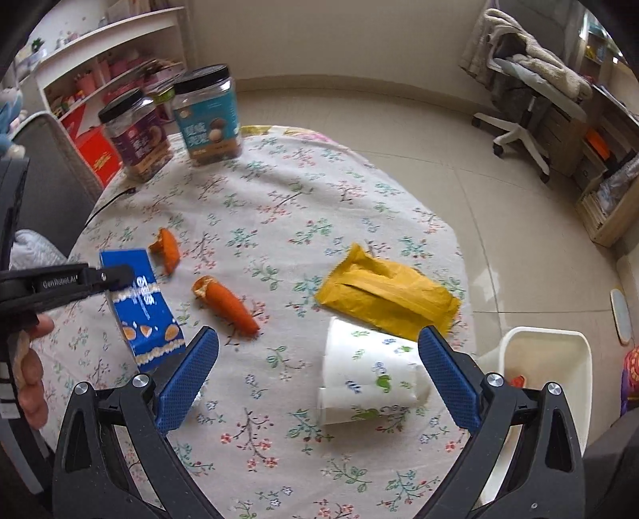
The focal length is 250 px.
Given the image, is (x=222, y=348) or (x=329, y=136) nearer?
(x=222, y=348)

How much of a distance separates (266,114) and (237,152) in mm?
883

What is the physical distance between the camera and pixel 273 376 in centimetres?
19.7

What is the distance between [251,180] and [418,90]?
4.619ft

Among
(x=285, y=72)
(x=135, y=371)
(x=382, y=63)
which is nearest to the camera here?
(x=135, y=371)

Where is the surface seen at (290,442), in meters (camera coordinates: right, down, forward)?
(-0.024, 0.152, 0.164)

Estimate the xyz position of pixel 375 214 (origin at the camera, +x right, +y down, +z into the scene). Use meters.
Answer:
(0.068, -0.058, 0.295)

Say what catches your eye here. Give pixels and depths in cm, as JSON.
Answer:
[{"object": "fallen white paper cup", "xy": [370, 379], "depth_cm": 15.0}]

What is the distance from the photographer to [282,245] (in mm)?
274

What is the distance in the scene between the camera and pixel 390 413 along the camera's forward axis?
14.9 cm

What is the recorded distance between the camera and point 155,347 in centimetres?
16.0

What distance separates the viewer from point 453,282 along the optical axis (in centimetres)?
24.4

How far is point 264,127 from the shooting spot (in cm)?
41.9

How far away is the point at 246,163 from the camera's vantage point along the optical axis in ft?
1.142

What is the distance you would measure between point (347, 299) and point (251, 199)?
0.611 ft

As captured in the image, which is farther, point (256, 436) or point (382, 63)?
point (382, 63)

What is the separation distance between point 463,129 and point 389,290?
4.235 feet

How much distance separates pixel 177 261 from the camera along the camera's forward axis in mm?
259
